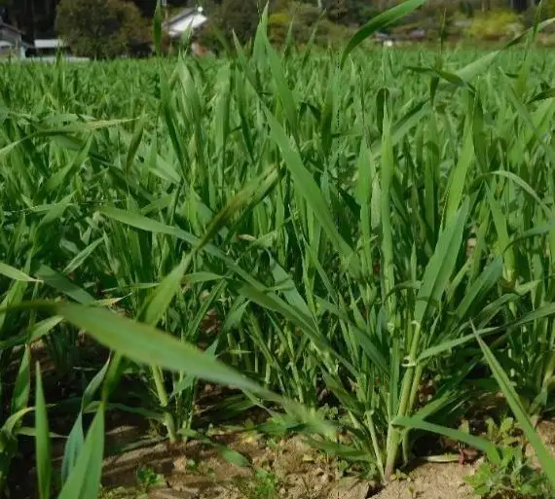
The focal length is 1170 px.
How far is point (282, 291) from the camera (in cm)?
189.2
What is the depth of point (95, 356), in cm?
210.3
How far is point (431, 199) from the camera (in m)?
1.883
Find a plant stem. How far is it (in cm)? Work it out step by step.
Pixel: (164, 404)
Opposite edges: (154, 366), (173, 442)
Apparent span = √((173 − 154)² + (442 − 366)²) = 78 px
True span ≈ 13.0 cm
Depth = focal length × true span / apparent span = 1170 × 13.0 / 78 = 195.0 cm
